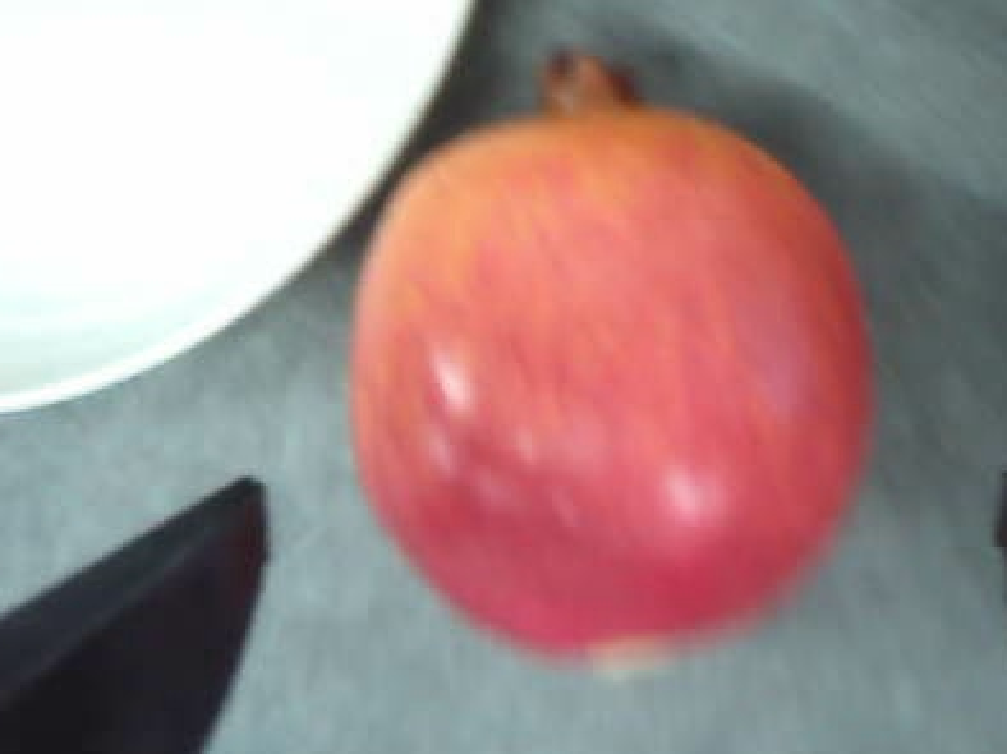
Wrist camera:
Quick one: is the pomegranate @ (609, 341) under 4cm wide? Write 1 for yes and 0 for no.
0
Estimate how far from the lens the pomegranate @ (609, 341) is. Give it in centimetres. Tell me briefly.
Seen from the camera, the pomegranate @ (609, 341) lies at a depth of 14.0cm.
